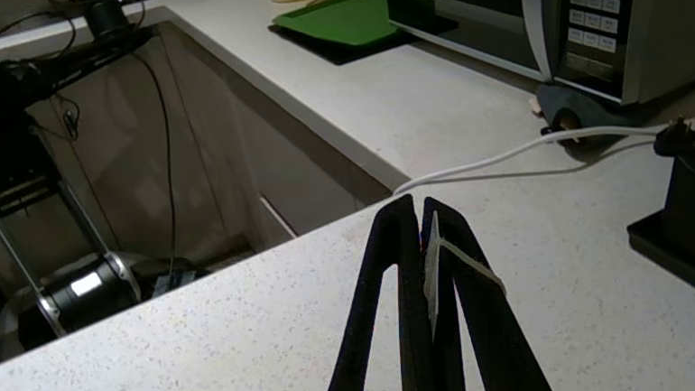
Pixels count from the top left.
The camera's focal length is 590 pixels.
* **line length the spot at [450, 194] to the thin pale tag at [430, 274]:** 0.49 meters
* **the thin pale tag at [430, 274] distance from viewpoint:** 0.11 meters
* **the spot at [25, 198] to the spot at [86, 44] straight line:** 0.37 meters
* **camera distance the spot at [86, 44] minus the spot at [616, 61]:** 0.76 meters
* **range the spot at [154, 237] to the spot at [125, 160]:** 0.27 meters
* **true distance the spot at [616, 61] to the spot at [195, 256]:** 1.57 meters
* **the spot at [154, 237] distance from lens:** 1.85 meters
